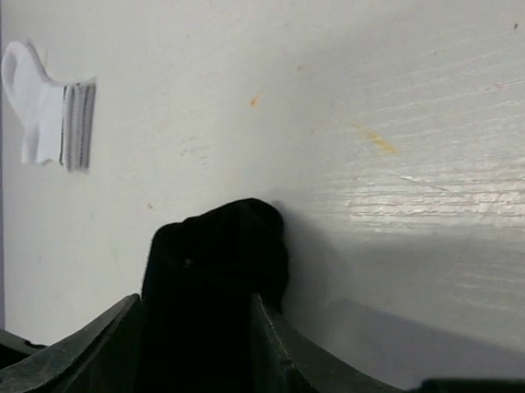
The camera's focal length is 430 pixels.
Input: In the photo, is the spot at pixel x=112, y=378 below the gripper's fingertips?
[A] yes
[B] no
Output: [A] yes
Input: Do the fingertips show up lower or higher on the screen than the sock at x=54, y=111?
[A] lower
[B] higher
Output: [A] lower
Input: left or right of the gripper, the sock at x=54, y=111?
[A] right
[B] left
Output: [B] left
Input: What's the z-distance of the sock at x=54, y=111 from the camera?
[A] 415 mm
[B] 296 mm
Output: [A] 415 mm
